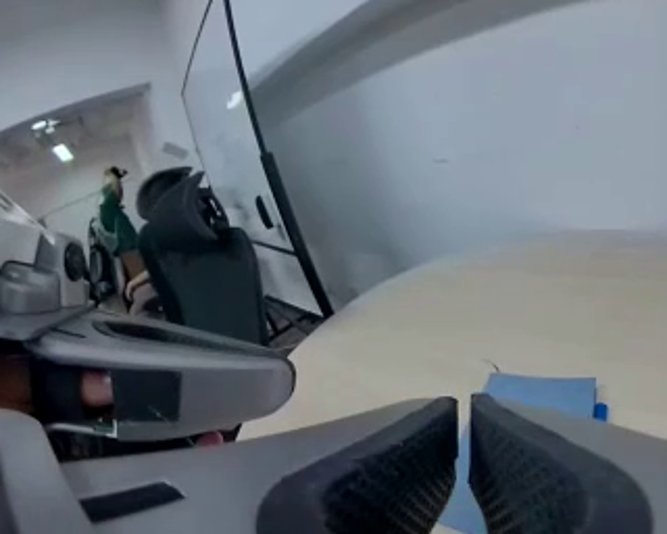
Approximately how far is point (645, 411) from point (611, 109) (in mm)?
676

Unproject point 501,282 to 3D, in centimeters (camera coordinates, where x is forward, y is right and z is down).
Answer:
(62.8, 36.3, 4.1)

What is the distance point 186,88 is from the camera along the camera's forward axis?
171.6 centimetres

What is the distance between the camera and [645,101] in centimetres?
40.6

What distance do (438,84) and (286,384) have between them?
0.985 m

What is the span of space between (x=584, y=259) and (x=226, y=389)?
72.3cm

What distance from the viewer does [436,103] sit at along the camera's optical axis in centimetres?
88.5

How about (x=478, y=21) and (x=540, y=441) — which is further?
(x=478, y=21)

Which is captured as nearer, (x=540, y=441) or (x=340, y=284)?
(x=540, y=441)

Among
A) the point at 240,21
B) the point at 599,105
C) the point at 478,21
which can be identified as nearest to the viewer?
the point at 599,105

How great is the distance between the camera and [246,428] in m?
0.565

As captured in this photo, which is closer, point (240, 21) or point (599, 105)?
point (599, 105)

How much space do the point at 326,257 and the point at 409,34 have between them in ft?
4.325

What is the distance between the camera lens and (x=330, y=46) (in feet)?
3.539

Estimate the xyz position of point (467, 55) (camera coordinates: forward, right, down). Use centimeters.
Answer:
(72.3, 33.7, -60.7)

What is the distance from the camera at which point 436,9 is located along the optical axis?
728 millimetres

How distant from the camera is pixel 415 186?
1.121 m

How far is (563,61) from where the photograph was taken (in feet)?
1.710

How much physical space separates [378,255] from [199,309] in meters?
0.823

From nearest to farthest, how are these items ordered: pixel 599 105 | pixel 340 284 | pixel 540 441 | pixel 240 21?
pixel 540 441
pixel 599 105
pixel 240 21
pixel 340 284

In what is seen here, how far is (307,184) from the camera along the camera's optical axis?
5.717ft

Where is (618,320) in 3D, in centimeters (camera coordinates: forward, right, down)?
(36.4, 44.1, 10.1)

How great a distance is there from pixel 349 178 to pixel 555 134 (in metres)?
0.939
